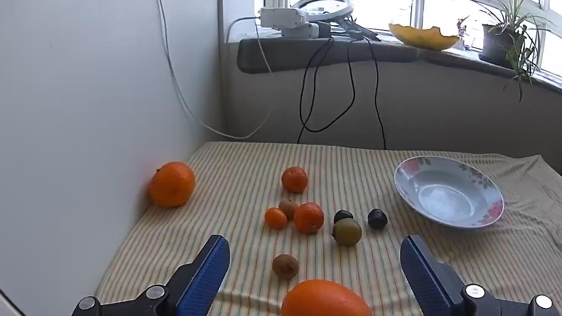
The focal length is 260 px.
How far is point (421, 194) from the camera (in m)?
0.37
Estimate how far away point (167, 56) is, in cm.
35.4
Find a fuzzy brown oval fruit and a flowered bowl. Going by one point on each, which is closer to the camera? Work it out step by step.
Fuzzy brown oval fruit: at (285, 266), depth ~ 24.6 cm
Flowered bowl: at (447, 191), depth ~ 38.2 cm
Comparison: 24.6 < 38.2
Closer: fuzzy brown oval fruit
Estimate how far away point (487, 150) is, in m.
0.65
